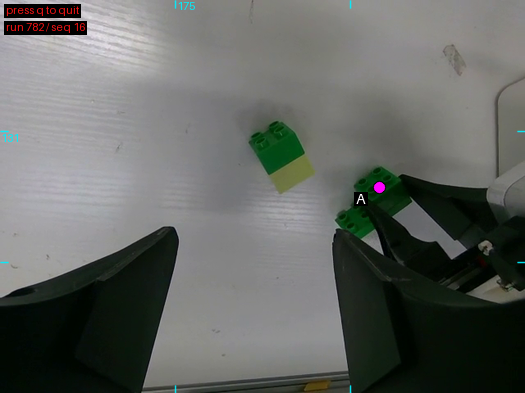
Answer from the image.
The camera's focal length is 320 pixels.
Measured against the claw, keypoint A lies right.
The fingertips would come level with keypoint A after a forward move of 10.1 cm.
